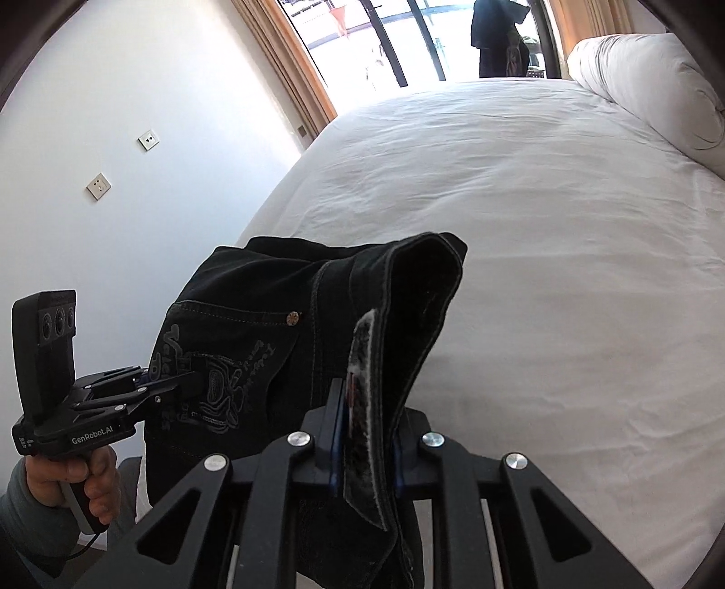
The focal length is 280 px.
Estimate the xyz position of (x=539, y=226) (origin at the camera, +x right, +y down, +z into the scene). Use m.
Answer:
(0.199, -0.097, 0.256)

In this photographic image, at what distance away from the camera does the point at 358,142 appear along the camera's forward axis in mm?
565

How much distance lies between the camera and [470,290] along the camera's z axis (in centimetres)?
24.6

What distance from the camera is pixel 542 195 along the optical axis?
0.28m

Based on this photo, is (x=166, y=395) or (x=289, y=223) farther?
(x=289, y=223)

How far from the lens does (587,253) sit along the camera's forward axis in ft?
0.71

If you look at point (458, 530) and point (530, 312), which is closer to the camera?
point (458, 530)

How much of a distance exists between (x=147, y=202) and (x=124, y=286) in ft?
1.12

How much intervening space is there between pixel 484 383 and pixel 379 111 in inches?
33.20

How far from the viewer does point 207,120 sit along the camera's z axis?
0.98m

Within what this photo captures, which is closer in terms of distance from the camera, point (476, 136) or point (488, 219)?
point (488, 219)

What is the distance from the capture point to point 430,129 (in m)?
0.49

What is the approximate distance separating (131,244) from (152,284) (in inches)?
7.15

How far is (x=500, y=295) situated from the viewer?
0.23m

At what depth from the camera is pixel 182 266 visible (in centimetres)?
97.6

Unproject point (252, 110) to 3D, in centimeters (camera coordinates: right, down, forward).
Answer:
(-66.6, -122.6, 125.3)

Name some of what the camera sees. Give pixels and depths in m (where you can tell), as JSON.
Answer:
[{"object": "bright window", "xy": [408, 41]}, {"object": "rolled white duvet", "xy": [649, 87]}, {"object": "white bed", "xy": [543, 226], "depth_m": 0.255}]

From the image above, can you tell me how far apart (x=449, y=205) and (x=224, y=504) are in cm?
36.1
